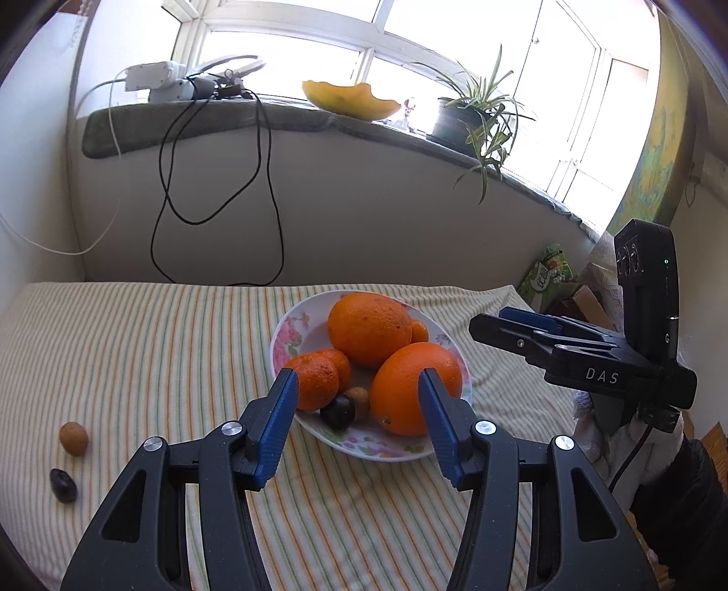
Find the distance between the plate seen at [280, 336] and the spot at pixel [488, 407]. Measure in cm. Round it.

Approximately 21 centimeters.

Along the viewing direction, how far away is the plate seen at [280, 336], in cm? Round it.

Approximately 22 centimeters.

the depth at the striped cloth seen at [181, 345], in cm? Round it.

Approximately 21 centimeters.

